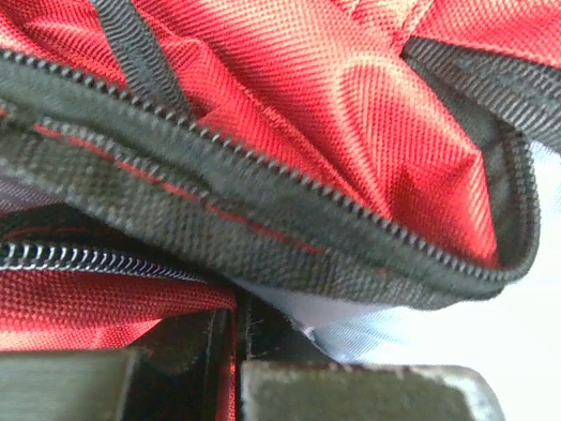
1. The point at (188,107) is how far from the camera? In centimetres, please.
10.0
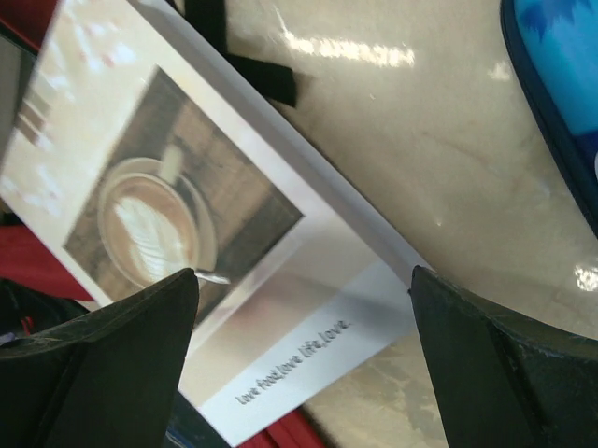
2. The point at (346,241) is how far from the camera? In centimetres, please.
15.1
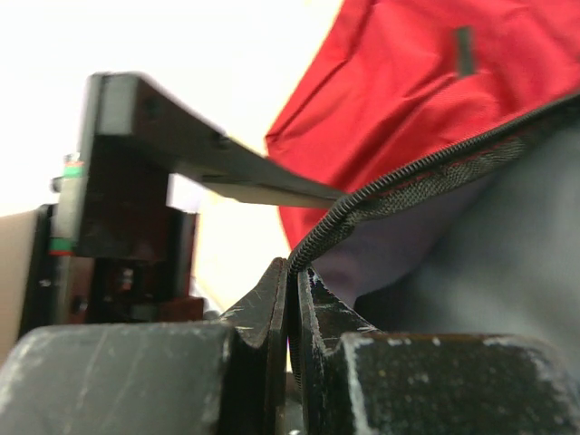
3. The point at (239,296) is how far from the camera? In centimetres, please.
52.9
